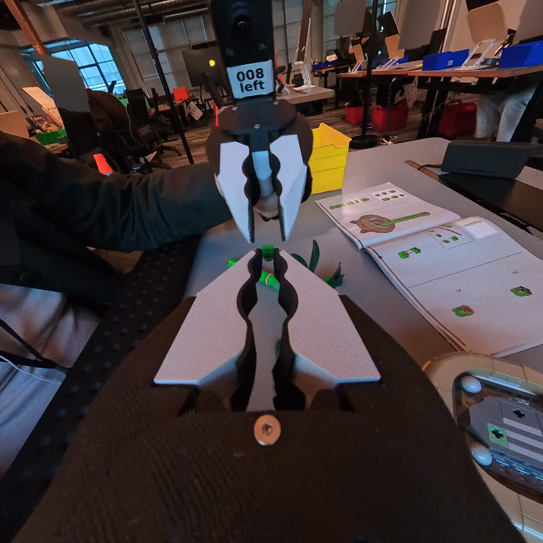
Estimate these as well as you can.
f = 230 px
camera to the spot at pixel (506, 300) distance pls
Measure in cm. Approx. 24.9 centimeters
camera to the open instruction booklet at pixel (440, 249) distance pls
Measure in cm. Approx. 30.8 centimeters
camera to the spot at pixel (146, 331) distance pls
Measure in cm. Approx. 26.4 centimeters
